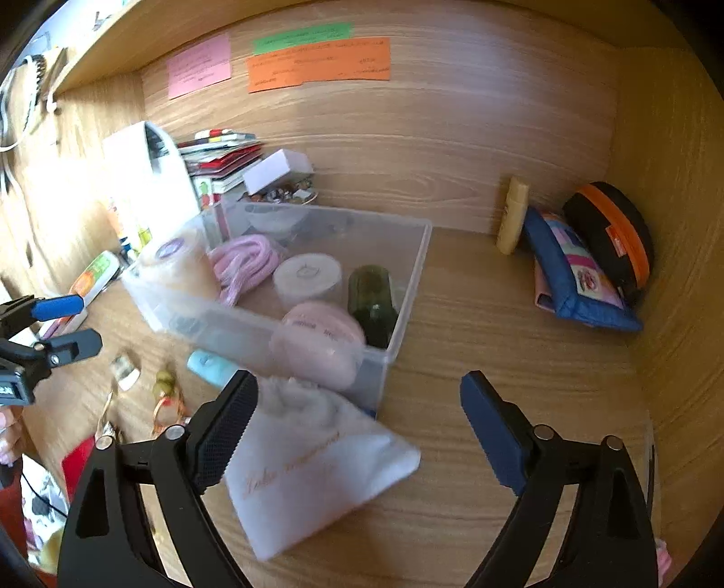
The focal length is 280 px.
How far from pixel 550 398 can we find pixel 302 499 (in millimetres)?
197

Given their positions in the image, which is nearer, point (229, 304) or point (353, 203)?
point (229, 304)

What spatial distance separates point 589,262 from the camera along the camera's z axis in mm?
209

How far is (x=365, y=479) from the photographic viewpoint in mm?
122

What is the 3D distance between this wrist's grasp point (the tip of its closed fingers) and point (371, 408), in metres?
0.067

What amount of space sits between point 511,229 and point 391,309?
215mm

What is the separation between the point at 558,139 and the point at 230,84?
1.551ft

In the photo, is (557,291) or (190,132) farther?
(190,132)

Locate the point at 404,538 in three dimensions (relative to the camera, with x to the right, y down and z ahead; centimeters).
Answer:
(2.7, 13.9, 11.7)

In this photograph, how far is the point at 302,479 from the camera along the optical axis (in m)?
0.113

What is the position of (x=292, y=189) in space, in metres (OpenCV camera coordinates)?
(-0.087, -0.148, 0.347)

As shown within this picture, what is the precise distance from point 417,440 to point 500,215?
1.063ft

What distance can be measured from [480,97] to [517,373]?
0.316m

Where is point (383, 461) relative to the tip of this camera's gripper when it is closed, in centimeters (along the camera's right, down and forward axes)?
(1.2, 4.9, 0.1)

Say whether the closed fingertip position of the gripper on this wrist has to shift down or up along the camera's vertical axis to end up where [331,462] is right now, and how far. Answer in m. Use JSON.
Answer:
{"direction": "down", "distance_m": 0.045}

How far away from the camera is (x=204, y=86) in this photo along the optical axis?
29.7cm

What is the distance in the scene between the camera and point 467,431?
0.553ft

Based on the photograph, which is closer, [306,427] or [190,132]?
[306,427]

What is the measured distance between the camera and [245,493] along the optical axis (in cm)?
10.7

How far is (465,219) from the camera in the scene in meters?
0.368

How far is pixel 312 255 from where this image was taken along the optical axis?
0.902 feet

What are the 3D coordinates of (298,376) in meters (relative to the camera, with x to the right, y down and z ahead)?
(-0.042, 0.053, 0.187)

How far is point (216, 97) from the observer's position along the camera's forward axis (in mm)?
312

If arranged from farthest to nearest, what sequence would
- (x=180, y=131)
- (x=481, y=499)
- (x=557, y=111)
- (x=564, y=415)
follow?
(x=180, y=131)
(x=557, y=111)
(x=564, y=415)
(x=481, y=499)

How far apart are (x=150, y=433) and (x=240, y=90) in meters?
0.447

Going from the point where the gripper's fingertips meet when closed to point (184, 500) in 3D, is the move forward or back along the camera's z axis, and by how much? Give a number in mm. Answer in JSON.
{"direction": "back", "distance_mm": 88}

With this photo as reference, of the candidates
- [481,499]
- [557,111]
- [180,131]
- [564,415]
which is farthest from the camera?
[180,131]
